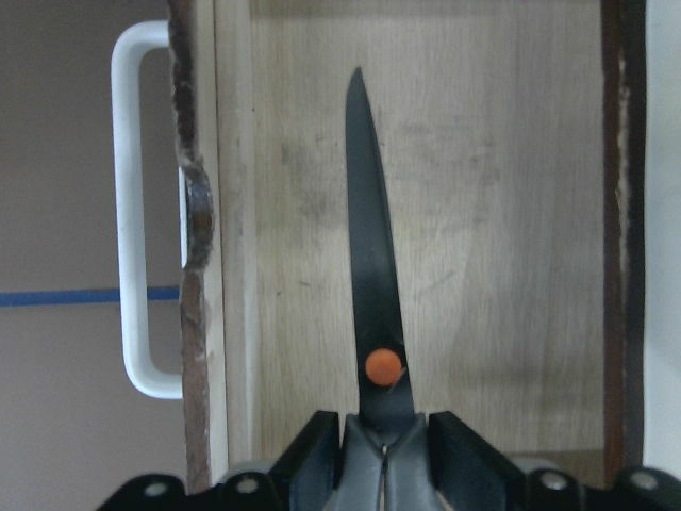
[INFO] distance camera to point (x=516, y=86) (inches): 10.1
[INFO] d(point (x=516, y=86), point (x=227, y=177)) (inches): 6.1
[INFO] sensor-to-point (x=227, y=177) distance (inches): 8.5
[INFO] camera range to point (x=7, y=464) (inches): 14.4
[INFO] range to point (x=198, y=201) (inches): 8.0
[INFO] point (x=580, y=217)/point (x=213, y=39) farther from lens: point (x=580, y=217)
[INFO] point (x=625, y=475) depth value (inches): 3.8
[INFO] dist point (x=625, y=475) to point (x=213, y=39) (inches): 8.1
